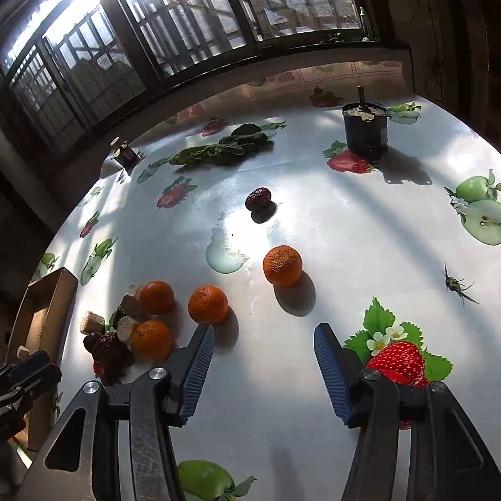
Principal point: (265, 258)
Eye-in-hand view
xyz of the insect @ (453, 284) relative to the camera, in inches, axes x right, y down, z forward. (5.8, 0.6, 5.5)
